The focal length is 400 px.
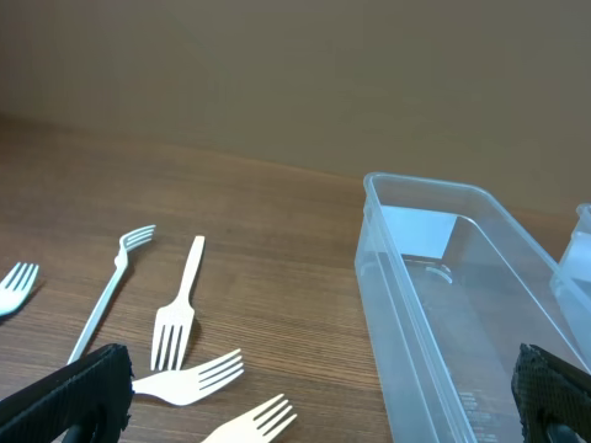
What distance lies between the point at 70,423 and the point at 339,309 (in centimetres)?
29.9

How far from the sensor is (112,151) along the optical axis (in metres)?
0.58

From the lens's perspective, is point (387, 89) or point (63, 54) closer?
point (387, 89)

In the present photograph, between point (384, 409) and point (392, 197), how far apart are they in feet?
0.66

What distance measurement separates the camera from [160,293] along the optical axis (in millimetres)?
352

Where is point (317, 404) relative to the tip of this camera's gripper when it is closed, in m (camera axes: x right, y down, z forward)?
(0.009, 0.093, 0.181)

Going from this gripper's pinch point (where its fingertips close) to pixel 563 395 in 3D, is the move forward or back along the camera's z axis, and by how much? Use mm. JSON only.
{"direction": "back", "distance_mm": 23}

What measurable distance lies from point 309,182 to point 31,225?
335mm

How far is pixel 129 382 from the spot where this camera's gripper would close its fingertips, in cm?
4.6

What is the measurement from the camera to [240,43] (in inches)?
21.66

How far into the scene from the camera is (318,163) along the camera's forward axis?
62.0cm

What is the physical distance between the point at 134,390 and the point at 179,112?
445mm

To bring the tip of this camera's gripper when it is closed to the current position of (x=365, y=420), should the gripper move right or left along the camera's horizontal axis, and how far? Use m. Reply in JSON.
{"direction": "right", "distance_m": 0.042}

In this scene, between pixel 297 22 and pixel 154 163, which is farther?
pixel 154 163

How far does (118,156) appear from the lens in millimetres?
573

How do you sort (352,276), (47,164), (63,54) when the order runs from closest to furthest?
(352,276) → (47,164) → (63,54)

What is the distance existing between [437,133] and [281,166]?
0.24 metres

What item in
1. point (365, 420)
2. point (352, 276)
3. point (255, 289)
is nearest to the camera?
point (365, 420)

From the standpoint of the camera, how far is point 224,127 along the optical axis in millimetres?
613

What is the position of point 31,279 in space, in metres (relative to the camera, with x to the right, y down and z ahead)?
(-0.217, 0.048, 0.344)

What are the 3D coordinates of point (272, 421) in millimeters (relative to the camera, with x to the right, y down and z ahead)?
(-14, 130, 259)

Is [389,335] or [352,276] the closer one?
[389,335]

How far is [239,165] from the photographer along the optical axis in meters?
0.60

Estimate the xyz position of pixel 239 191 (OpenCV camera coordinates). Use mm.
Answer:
(-72, -40, 530)

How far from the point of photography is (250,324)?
1.092 feet

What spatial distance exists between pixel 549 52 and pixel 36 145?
0.70 m

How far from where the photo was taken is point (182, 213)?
1.534 ft
